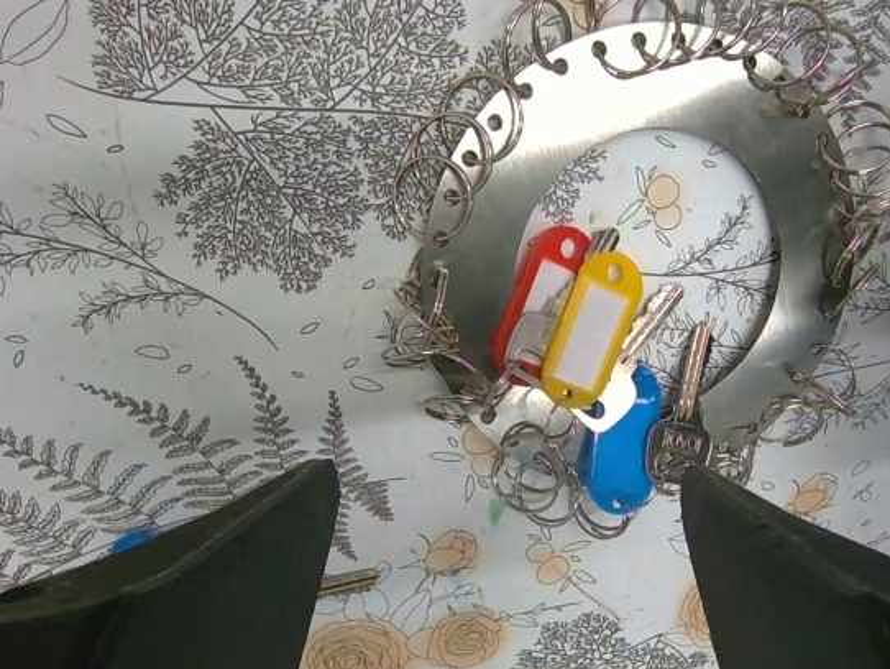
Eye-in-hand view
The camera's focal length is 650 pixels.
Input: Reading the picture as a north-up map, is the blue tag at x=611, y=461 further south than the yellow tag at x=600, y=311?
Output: Yes.
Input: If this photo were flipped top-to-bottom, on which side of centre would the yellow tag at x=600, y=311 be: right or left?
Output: Right.
